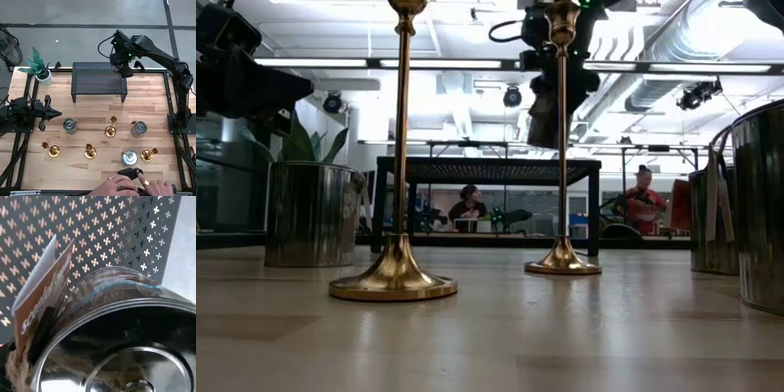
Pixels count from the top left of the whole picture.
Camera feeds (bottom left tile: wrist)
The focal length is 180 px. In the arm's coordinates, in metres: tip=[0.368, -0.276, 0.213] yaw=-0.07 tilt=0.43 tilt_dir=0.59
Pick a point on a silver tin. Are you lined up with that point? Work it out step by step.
Silver tin: pixel (149, 343)
Spot straight below the gripper: (125, 324)
Offset right in the picture ≈ -0.003 m
Offset up in the picture ≈ 0.000 m
Picture right, in the arm's axes = (cos(yaw), sin(yaw)) = (cos(-0.07), sin(-0.07)) = (0.998, -0.070)
Picture up, in the arm's axes = (-sin(yaw), cos(yaw)) = (0.070, 0.998)
Move = offset right * picture right + offset up * picture up = -0.003 * (0.998, -0.070) + 0.000 * (0.070, 0.998) = (-0.003, 0.000) m
New position = tip + move = (0.368, -0.276) + (-0.003, 0.000) = (0.365, -0.276) m
Length of the move = sqrt((-0.003)^2 + 0.000^2) = 0.003 m
Lined up (within 0.02 m)? 0.003 < 0.02, so yes
